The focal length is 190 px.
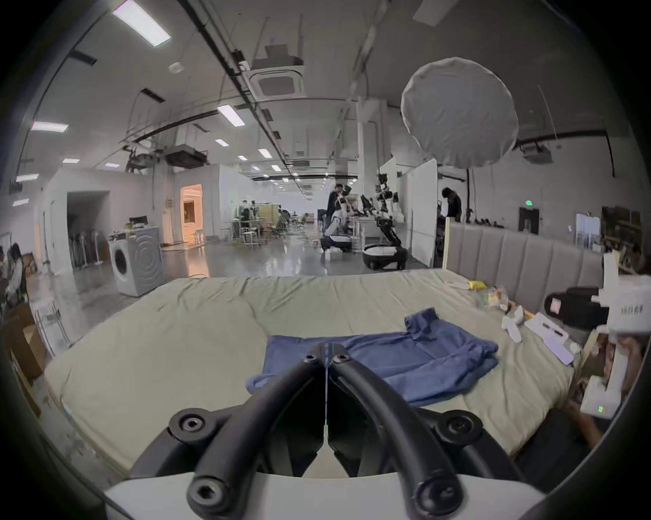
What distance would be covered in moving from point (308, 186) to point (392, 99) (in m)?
4.719

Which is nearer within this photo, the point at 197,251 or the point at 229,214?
the point at 197,251

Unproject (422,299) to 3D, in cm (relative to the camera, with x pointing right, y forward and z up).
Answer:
(45.2, 81.6, -18.1)

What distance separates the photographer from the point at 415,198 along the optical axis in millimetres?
3269

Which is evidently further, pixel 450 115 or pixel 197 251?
pixel 197 251

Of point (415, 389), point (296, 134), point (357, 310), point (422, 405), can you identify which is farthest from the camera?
point (296, 134)

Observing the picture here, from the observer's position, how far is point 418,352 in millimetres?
475

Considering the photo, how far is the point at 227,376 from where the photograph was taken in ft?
1.252

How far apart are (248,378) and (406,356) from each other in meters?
0.416

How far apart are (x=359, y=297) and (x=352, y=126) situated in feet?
24.974

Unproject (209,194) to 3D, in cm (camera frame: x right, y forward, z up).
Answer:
(-435.0, 613.3, 247.6)

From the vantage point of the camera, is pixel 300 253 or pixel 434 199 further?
pixel 300 253

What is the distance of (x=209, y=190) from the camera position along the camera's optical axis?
239.77 inches

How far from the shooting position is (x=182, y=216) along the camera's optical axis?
19.986ft

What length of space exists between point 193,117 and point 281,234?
4.894 meters

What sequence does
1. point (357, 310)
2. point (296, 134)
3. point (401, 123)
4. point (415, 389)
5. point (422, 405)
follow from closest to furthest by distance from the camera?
point (422, 405) → point (415, 389) → point (357, 310) → point (401, 123) → point (296, 134)

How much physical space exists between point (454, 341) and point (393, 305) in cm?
31.8

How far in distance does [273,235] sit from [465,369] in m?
6.855

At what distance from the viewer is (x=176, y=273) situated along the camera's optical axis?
2.804 m

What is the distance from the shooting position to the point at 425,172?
2747 mm

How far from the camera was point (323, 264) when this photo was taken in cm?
345.9

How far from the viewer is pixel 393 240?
2974mm

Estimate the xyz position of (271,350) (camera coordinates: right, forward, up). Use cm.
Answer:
(-15.2, 48.8, -25.1)
